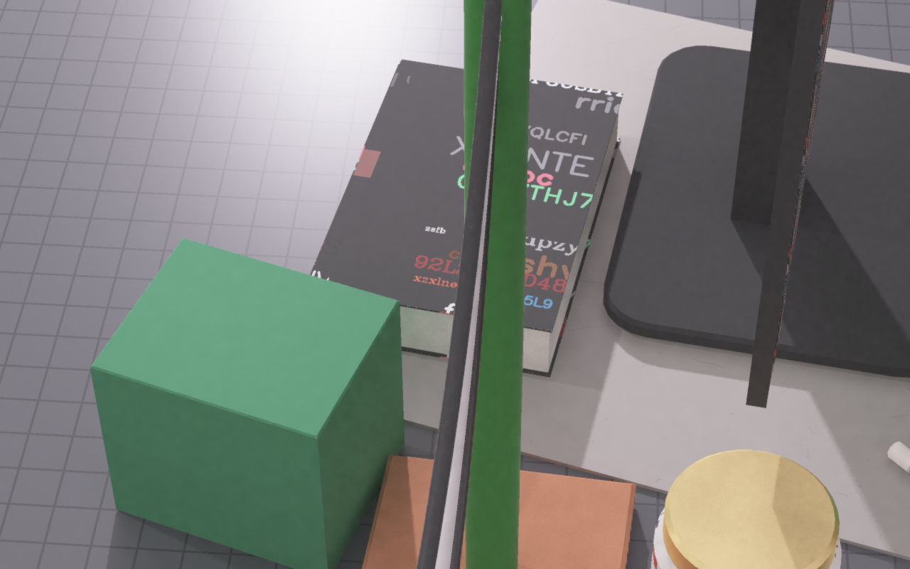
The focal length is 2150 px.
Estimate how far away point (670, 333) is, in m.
1.033
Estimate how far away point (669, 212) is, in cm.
108.9
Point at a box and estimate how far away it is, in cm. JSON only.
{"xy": [252, 405], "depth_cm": 88.7}
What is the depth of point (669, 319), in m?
1.036
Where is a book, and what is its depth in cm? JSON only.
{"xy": [423, 205], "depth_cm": 106.1}
